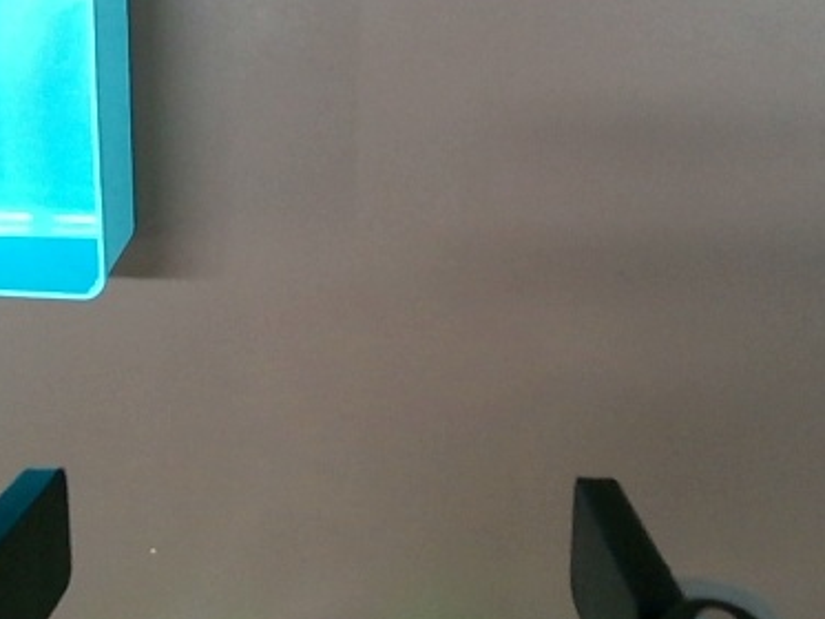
Question: In order to align with the bin at (x=116, y=16), should the arm translate left or right? Format: JSON
Answer: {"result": "left"}

Question: Tool tip moves 20 cm along its heading. Still short of the bin at (x=116, y=16) afterwards? Format: JSON
Answer: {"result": true}

